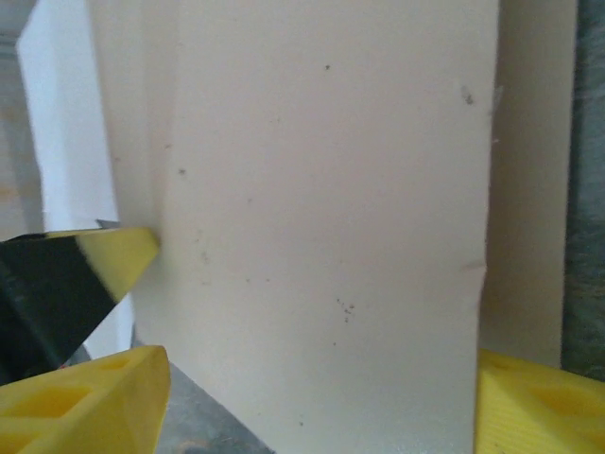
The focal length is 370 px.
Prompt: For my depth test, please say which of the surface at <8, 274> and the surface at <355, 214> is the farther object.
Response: the surface at <8, 274>

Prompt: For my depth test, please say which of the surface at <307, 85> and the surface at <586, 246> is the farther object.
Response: the surface at <307, 85>

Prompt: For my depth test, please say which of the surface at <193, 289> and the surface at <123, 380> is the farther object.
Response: the surface at <193, 289>

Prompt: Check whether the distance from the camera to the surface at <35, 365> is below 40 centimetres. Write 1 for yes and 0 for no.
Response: 1

